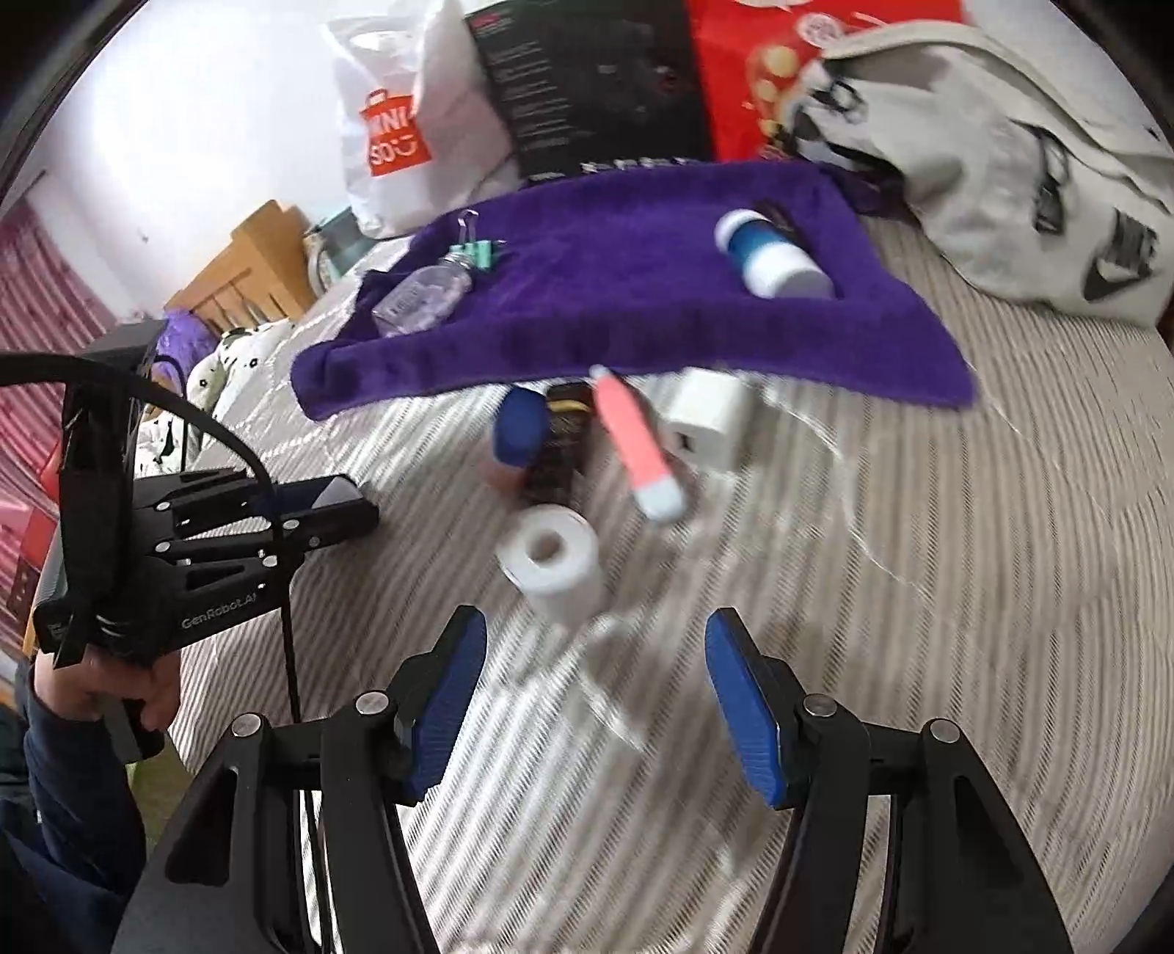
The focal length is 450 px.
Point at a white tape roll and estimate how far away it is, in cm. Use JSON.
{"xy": [548, 555], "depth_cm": 13.7}
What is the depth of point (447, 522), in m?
0.192
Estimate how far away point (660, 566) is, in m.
0.156
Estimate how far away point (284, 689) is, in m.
0.165
